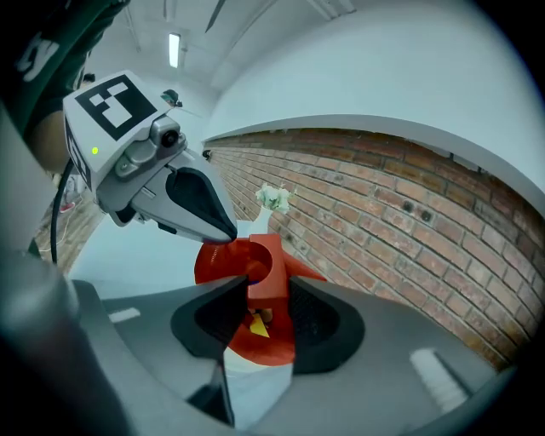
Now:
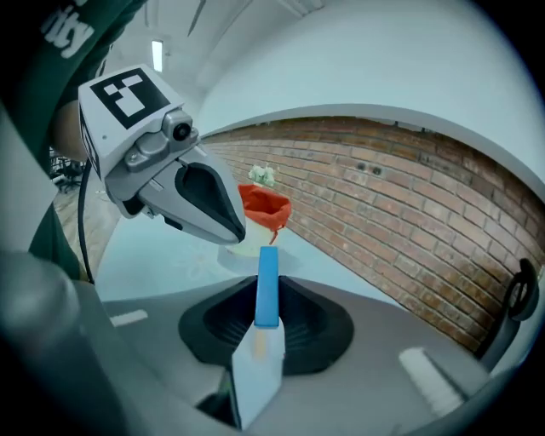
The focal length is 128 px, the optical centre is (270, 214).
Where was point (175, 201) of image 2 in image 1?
moved
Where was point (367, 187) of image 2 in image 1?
[412, 236]
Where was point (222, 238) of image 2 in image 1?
moved
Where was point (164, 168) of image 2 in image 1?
moved
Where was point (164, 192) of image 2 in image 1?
moved
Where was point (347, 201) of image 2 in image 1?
[383, 250]
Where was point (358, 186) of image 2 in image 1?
[400, 233]
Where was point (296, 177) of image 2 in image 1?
[317, 205]
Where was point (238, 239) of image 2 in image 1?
moved
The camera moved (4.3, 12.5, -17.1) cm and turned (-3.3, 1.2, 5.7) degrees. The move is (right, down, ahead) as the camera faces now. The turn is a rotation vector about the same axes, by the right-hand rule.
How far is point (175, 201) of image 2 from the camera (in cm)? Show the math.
In image 1: it moved, so can't triangulate
Depth by eye ≈ 9.6 cm
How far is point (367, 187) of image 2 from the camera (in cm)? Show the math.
In image 1: (412, 236)
Lens distortion: too large to triangulate
Depth by eye ≈ 47.5 cm
